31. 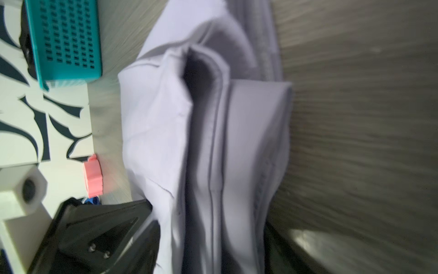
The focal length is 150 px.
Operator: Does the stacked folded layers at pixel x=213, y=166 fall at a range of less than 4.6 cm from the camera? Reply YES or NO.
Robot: NO.
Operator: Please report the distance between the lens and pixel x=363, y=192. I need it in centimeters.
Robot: It's about 6.1 cm away.
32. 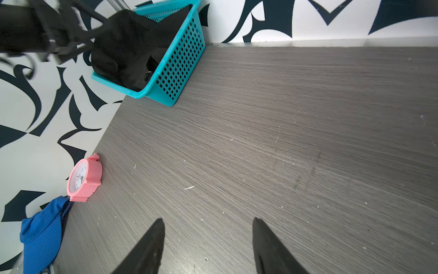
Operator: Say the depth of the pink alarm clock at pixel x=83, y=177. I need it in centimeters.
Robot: It's 44.6 cm away.
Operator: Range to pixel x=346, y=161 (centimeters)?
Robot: About 21.0 cm from the camera.
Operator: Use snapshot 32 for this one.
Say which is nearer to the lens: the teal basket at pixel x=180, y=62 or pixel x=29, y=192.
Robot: I'd say the teal basket at pixel x=180, y=62.
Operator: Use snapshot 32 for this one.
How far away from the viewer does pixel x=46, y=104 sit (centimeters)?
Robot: Around 47.1 cm.
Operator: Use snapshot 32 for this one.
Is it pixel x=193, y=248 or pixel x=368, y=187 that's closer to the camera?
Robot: Pixel x=368, y=187 is closer to the camera.
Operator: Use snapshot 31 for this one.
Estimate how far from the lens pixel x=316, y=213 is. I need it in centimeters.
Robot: Roughly 7.3 cm from the viewpoint.
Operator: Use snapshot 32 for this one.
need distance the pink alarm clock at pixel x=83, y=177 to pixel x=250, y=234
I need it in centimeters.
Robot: Somewhere around 47.8 cm.
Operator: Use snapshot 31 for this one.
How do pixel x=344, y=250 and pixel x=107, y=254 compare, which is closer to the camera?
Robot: The closer one is pixel x=344, y=250.
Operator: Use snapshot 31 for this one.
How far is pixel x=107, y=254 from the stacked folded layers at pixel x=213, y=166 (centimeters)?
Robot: Straight line: 18.5 cm.
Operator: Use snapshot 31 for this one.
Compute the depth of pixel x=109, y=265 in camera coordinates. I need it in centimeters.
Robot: Roughly 17.1 cm.
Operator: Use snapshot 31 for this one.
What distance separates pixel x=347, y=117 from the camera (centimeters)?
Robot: 6.2 cm, roughly.
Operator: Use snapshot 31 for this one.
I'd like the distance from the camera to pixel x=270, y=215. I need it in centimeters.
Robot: It's roughly 9.0 cm from the lens.
